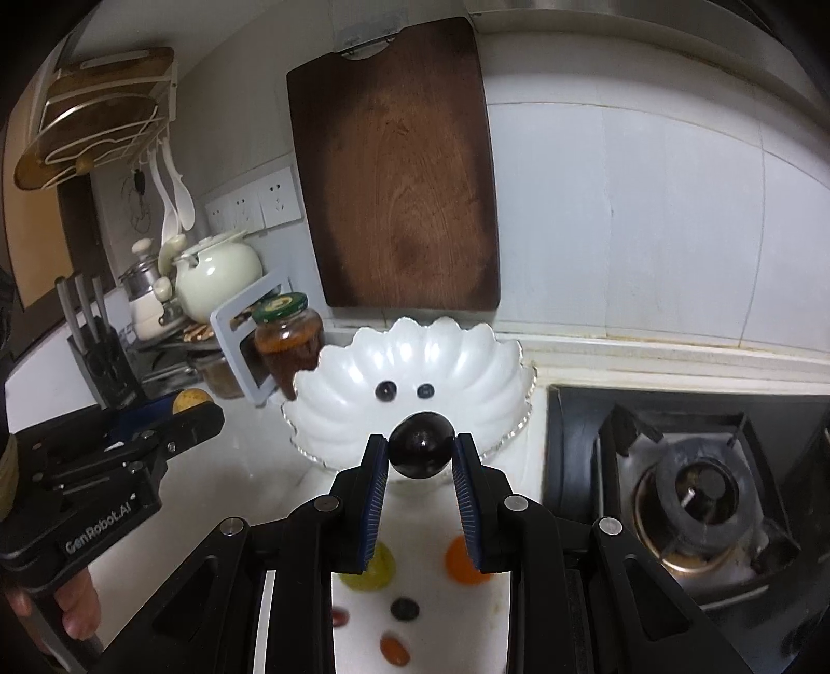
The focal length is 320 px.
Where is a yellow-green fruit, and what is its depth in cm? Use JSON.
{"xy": [375, 574], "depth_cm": 19.8}
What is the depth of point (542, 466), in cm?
29.9
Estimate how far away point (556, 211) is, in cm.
33.5
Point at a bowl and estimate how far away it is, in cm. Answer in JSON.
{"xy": [467, 373], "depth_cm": 43.0}
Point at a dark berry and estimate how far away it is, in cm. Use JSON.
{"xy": [404, 608], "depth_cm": 18.9}
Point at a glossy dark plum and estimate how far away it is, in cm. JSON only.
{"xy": [421, 449], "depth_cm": 11.6}
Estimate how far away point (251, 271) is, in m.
0.452
